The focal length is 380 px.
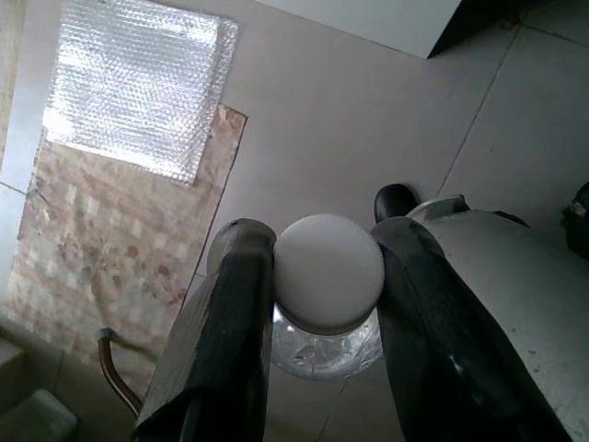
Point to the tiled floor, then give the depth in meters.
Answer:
(350, 120), 0.618 meters

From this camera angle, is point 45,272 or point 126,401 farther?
point 45,272

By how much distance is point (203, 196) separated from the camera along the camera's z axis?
692mm

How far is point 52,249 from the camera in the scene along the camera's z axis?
787 millimetres

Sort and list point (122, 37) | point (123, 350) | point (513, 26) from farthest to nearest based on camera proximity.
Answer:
point (123, 350) > point (122, 37) > point (513, 26)

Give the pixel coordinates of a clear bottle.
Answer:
[329,275]

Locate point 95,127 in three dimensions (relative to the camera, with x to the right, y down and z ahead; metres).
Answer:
(-0.382, -0.174, 0.699)

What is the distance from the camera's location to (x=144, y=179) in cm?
70.6

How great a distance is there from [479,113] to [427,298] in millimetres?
608

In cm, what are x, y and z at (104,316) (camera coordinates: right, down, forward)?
(-41.3, 20.6, 79.3)

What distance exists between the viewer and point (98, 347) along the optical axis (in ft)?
2.665

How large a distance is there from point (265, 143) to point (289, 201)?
0.360 feet

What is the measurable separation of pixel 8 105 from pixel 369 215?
0.747 meters

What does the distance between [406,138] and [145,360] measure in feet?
2.262

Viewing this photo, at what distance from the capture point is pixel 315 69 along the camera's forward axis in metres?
0.611

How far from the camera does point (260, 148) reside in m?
0.654

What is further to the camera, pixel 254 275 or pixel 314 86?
pixel 314 86

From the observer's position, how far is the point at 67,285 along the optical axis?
0.797m

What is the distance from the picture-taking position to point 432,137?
23.69 inches
